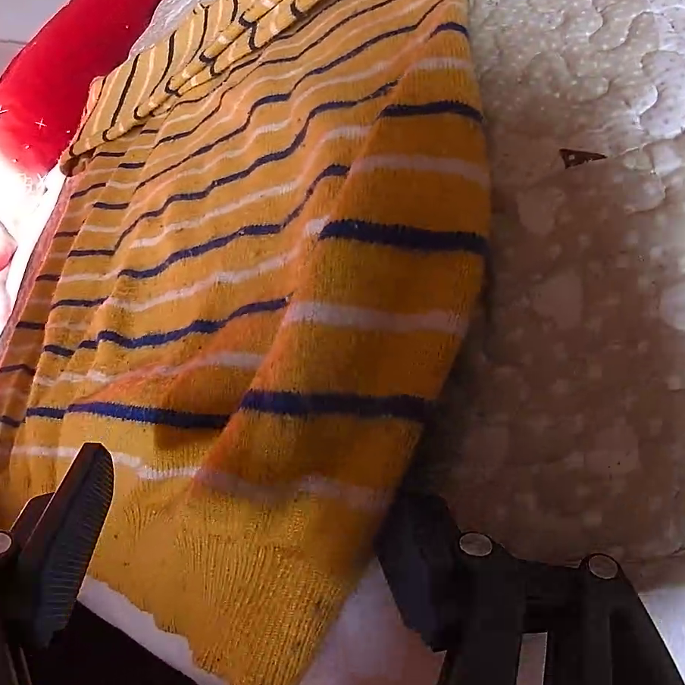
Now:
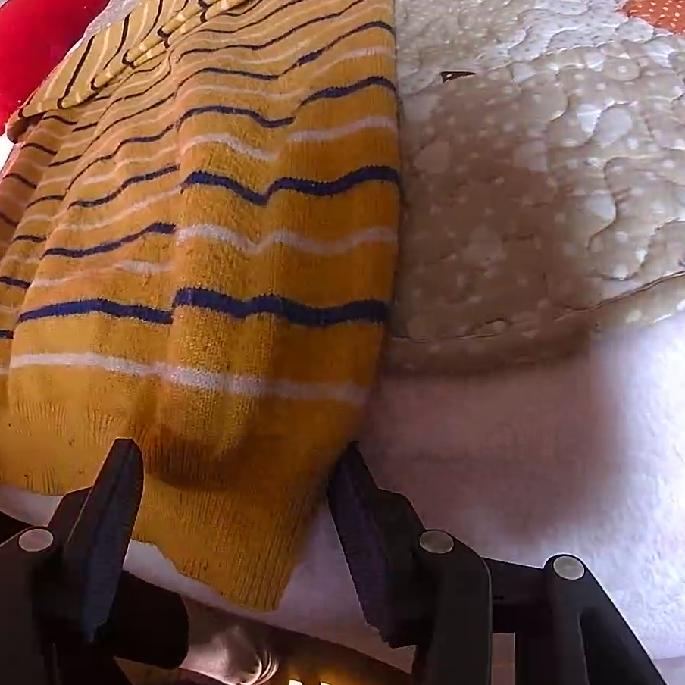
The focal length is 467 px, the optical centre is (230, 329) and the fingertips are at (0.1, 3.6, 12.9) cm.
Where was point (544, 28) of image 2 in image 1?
[680, 85]
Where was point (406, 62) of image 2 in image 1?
[512, 127]
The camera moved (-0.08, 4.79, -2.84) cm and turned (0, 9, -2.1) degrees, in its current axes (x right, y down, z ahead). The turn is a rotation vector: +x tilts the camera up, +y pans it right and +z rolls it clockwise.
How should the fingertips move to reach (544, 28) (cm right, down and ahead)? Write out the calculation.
Same point in image 1: (680, 85)
Lens distortion: too large to triangulate
Estimated depth ≈ 11.7 cm
Right of the camera ≈ 11.7 cm
Down from the camera ≈ -11.3 cm
From the fingertips = (right, down, depth) − fingertips = (11.7, -11.3, 11.7) − (0.1, 3.6, 12.9) = (11.6, -14.9, -1.2) cm
Between the fingers? no
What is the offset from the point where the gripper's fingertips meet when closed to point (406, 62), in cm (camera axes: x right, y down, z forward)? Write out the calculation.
Same point in image 1: (512, 127)
Lens distortion: too large to triangulate
Estimated depth ≈ 15.5 cm
Right of the camera ≈ 7.0 cm
Down from the camera ≈ -10.7 cm
From the fingertips = (right, down, depth) − fingertips = (7.0, -10.7, 15.5) − (0.1, 3.6, 12.9) = (6.9, -14.3, 2.6) cm
Between the fingers? no
